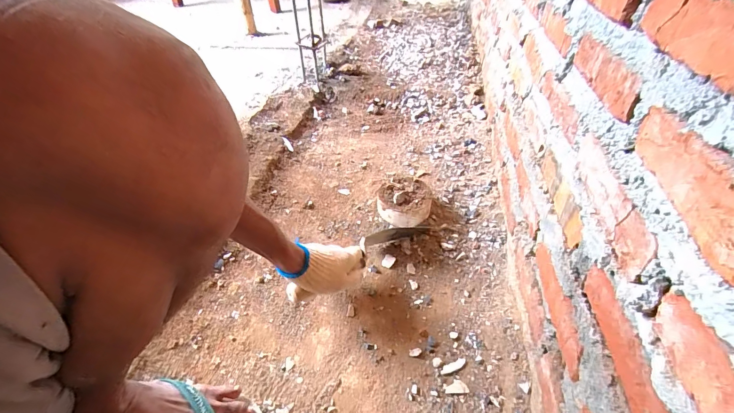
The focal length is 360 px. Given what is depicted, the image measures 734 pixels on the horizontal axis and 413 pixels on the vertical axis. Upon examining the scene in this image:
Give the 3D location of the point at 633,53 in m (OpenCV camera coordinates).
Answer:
(0.271, -0.155, 0.364)

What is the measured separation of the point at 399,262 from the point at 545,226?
0.868 feet

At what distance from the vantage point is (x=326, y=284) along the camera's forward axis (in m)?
0.519

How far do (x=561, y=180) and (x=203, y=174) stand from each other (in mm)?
475

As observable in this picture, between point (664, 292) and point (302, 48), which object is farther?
point (302, 48)

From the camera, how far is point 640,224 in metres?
0.318

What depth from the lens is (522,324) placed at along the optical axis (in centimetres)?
55.1

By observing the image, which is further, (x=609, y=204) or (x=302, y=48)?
(x=302, y=48)

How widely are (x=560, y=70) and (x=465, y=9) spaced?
158.2cm

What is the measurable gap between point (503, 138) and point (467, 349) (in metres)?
0.492

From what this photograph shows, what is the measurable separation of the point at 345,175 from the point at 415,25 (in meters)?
1.177

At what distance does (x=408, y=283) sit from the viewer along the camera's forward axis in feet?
2.114

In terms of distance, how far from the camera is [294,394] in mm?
505

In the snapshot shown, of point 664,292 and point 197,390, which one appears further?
point 197,390

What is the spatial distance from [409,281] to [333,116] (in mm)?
639

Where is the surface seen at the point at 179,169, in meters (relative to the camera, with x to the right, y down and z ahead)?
(-0.079, -0.016, 0.150)

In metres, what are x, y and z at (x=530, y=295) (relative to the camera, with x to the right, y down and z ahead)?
(0.247, 0.134, 0.542)

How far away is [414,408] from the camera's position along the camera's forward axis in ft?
1.619

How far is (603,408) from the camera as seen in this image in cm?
32.7

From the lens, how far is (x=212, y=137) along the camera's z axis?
0.164 meters

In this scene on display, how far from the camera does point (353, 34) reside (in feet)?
5.207

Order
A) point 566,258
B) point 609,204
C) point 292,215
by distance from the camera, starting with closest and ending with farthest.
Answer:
point 609,204 → point 566,258 → point 292,215

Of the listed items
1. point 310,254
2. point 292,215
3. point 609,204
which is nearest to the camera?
point 609,204
